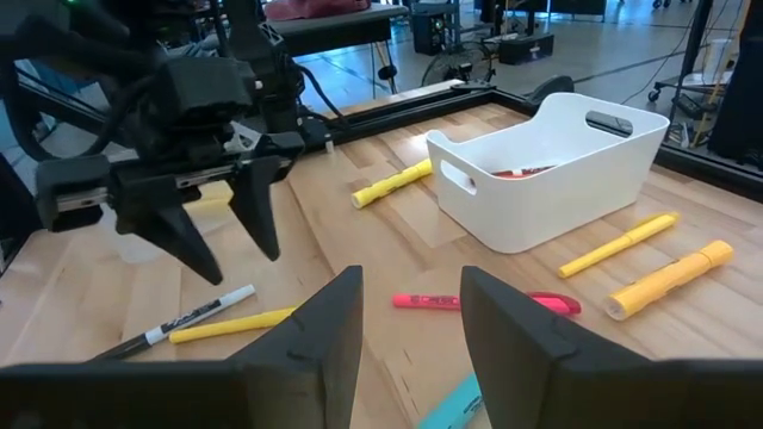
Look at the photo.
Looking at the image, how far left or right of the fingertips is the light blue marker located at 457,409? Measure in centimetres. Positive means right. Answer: 3.4
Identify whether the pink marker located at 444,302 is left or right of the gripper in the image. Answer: right
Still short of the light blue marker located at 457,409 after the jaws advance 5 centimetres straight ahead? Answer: yes
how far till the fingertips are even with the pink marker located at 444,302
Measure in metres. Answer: 0.163
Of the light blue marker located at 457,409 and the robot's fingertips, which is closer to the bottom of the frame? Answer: the light blue marker located at 457,409
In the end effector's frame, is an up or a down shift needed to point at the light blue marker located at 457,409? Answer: down
